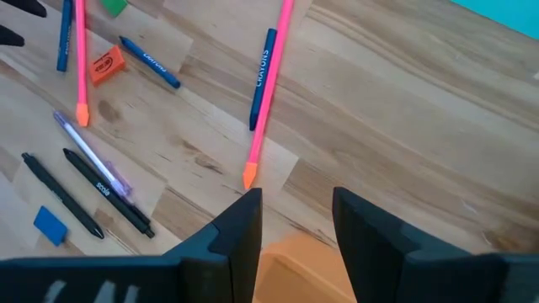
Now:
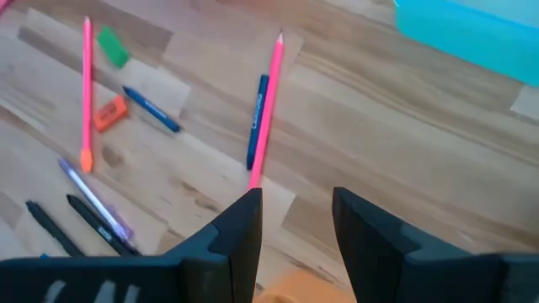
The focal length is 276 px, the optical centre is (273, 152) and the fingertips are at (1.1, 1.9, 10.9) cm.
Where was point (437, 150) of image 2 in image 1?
[450, 117]
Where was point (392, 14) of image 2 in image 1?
out of view
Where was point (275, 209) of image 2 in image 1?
[276, 170]
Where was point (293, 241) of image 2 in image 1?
[294, 204]
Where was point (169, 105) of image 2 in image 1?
[169, 59]
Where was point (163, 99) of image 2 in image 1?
[163, 52]
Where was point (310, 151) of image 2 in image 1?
[316, 114]
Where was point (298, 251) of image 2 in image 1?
[298, 213]
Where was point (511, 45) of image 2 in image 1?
out of view
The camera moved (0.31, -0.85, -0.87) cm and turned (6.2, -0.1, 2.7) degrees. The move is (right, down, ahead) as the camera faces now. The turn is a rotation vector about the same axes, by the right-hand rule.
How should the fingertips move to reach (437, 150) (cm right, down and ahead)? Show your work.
Same point in image 1: (450, 117)
Lens distortion: small
Corrected for the turn = (450, 117) rotated by (-6.2, 0.1, -2.7) degrees = (448, 139)
Shift in x = 448 - 437 = 11 px
Pixels from centre = 448 - 273 = 175 px
Depth = (focal length · move right - pixels from centre · move ahead) / shift = (276 · 0.31 - 175 · (-0.87)) / 11 = (85.56 - (-152.25)) / 11 = 237.81 / 11 = 21.6 cm
Right of the camera = (x - centre x) · depth / focal length = (437 - 273) · 21.6 / 276 = 12.8 cm
Down from the camera = (y - centre y) · depth / focal length = (150 - 152) · 21.6 / 276 = -0.2 cm
From the fingertips = (right, down, depth) - fingertips = (12.8, -0.2, 21.6) - (1.1, 1.9, 10.9) = (11.7, -2.1, 10.7) cm
If I closed now, would that point be between the fingertips? no
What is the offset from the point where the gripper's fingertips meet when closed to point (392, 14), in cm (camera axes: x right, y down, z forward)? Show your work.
Same point in image 1: out of view, so can't triangulate
Estimated depth ≈ 23.1 cm
Right of the camera ≈ 10.0 cm
Down from the camera ≈ -11.7 cm
From the fingertips = (right, down, depth) - fingertips = (10.0, -11.7, 23.1) - (1.1, 1.9, 10.9) = (8.9, -13.6, 12.2) cm
If I closed now, would that point be between the fingertips? no
